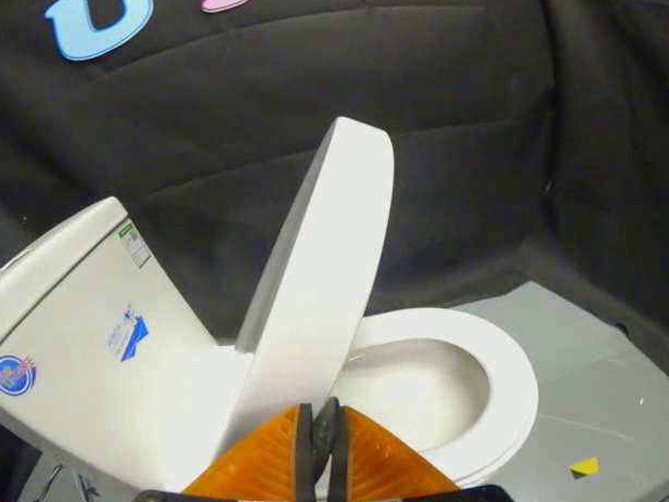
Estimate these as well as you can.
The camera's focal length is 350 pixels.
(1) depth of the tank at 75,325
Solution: 28 centimetres or so.
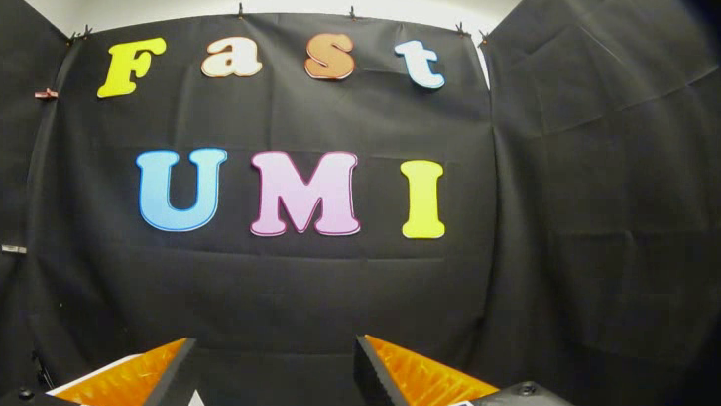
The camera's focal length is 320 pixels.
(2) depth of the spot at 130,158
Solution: 92 centimetres or so.
